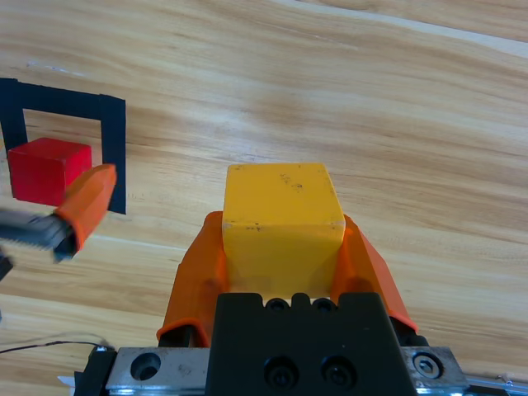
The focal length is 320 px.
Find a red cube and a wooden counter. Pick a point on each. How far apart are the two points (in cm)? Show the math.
Red cube: pixel (45, 169), depth ≈ 23.6 cm
Wooden counter: pixel (371, 99), depth ≈ 24.8 cm
Difference in the image plane ≈ 25.0 cm
Depth difference = 24.8 − 23.6 = 1.2 cm
Straight-line distance = √(difference in the image plane² + depth difference²) = √(25.0² + 1.2²) = 25.0 cm
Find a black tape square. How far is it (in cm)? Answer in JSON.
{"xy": [114, 140], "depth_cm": 26.6}
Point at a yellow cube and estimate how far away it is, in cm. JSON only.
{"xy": [282, 216], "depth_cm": 12.1}
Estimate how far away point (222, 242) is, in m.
0.13
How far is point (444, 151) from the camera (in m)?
0.26
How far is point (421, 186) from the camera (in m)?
0.28
